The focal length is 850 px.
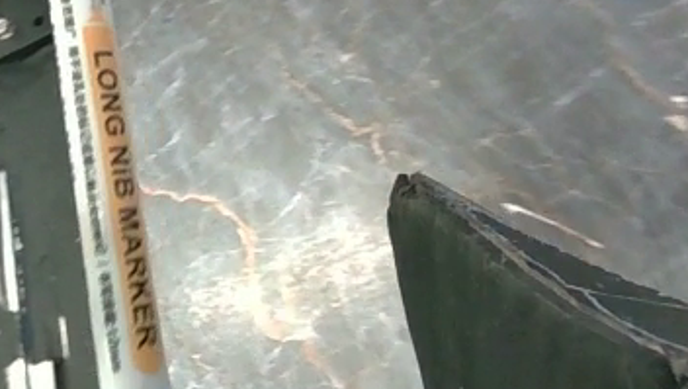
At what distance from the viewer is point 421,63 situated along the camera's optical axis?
0.343 metres

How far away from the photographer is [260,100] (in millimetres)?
361

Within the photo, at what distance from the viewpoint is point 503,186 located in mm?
322

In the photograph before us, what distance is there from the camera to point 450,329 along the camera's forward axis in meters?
0.128

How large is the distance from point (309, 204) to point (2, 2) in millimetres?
207

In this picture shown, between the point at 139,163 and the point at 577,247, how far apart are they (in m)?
0.182

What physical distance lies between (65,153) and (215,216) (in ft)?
0.290

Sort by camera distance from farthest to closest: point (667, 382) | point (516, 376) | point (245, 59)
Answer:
point (245, 59), point (516, 376), point (667, 382)

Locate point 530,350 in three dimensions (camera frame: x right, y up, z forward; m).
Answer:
(0.020, -0.017, 0.103)

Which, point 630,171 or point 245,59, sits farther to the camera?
point 245,59

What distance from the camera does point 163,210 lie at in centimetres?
36.5

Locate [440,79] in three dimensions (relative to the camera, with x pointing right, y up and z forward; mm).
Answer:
(36, 45, 339)

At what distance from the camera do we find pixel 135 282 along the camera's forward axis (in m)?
0.142

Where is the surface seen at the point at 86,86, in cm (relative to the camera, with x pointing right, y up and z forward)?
(-4.4, 1.8, 14.1)

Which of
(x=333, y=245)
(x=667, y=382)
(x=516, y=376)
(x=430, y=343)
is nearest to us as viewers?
(x=667, y=382)

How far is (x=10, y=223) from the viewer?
1.264 feet

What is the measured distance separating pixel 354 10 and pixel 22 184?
0.583ft

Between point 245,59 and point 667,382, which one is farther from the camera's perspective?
point 245,59

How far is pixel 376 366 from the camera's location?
0.321 metres

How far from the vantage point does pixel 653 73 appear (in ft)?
1.035

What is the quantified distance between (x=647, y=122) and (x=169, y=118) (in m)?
0.189

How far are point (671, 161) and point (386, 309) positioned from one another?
0.352 feet

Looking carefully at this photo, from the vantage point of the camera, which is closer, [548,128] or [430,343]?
[430,343]
